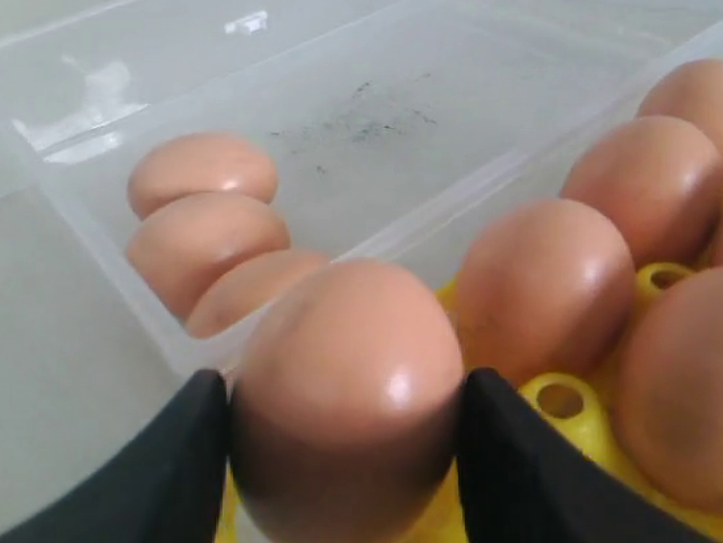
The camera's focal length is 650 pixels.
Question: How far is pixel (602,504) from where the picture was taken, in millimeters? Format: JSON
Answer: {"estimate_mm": 78}

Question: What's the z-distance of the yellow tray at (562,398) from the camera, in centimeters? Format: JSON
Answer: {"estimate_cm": 14.5}

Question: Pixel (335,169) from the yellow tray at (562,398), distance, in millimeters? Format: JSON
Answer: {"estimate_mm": 187}

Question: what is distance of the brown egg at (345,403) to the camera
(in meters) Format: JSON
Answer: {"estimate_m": 0.100}

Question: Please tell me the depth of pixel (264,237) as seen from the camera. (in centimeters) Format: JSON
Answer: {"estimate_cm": 22.0}

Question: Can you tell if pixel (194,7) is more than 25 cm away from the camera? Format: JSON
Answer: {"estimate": true}

